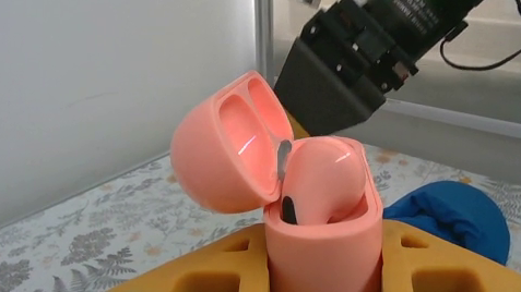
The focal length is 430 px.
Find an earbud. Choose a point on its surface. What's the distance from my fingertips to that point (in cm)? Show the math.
Where the fingertips would meet: at (326, 247), depth ≈ 9.3 cm
Earbud: at (323, 185), depth ≈ 7.5 cm
Ahead = object depth - fingertip depth = 7.5 - 9.3 = -1.8 cm
Right of the fingertips ≈ -0.1 cm
Down from the fingertips ≈ -1.8 cm
Distance = √(ahead² + right² + down²) = √((-1.8)² + (-0.1)² + (-1.8)²) = 2.5 cm
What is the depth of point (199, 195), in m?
0.07
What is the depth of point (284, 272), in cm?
7.2
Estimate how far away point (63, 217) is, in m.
0.60
